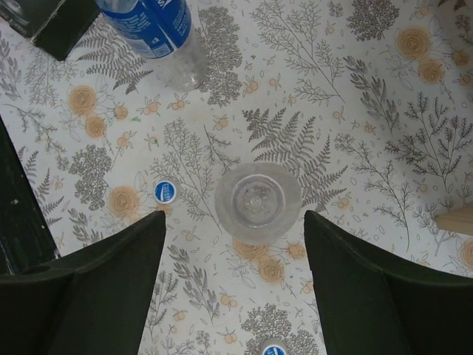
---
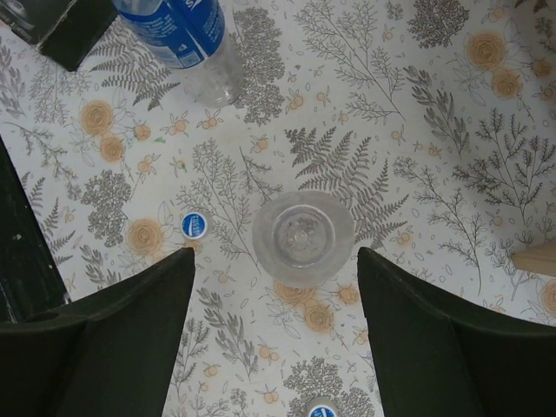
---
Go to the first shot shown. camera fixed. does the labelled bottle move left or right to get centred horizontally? Right
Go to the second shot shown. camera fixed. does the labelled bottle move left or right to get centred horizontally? Right
